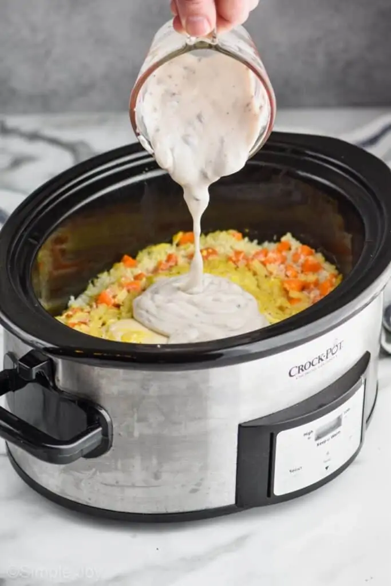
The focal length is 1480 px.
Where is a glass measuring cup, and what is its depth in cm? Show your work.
Position in the image: (213, 43)
Opposite edges: (139, 71), (267, 75)
Size in pixels = sqrt((267 - 139)**2 + (75 - 71)**2) = 128 px
True size ~ 9.2 cm
Depth = focal length * true size / size in pixels = 1480 * 9.2 / 128 = 106.4 cm
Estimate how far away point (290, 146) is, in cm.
126.7
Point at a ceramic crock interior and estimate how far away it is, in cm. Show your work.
Position in the image: (170, 215)
Opposite edges: (42, 248), (348, 201)
Size in pixels = sqrt((348 - 42)**2 + (248 - 201)**2) = 310 px
True size ~ 27.1 cm
Depth = focal length * true size / size in pixels = 1480 * 27.1 / 310 = 129.4 cm
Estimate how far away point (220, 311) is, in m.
1.21
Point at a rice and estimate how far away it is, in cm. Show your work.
Position in the image: (222, 255)
Opposite edges: (70, 300), (333, 265)
Size in pixels = sqrt((333 - 70)**2 + (300 - 265)**2) = 265 px
True size ~ 23.3 cm
Depth = focal length * true size / size in pixels = 1480 * 23.3 / 265 = 130.1 cm
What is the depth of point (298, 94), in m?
1.63
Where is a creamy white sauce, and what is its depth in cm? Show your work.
Position in the image: (198, 156)
Opposite edges: (196, 339), (203, 53)
Size in pixels = sqrt((203 - 196)**2 + (339 - 53)**2) = 286 px
True size ~ 21.8 cm
Depth = focal length * true size / size in pixels = 1480 * 21.8 / 286 = 112.8 cm
